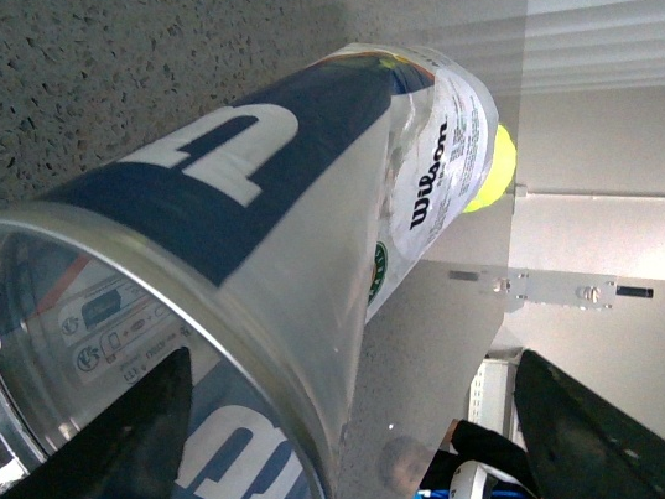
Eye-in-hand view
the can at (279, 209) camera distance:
7.5 cm
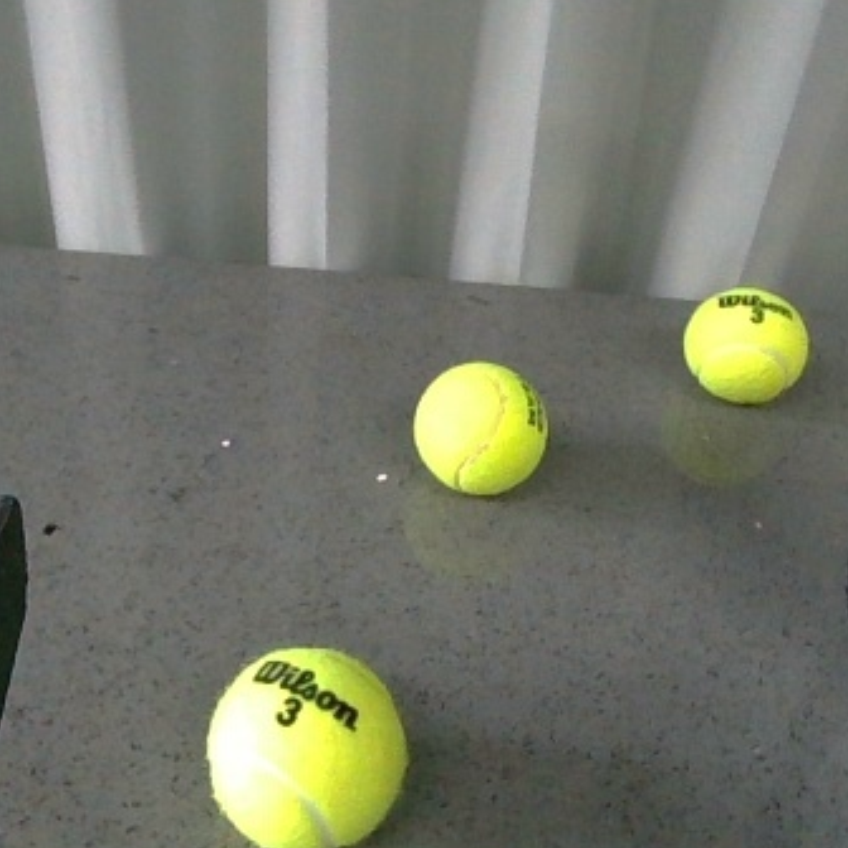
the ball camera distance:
32.5 cm
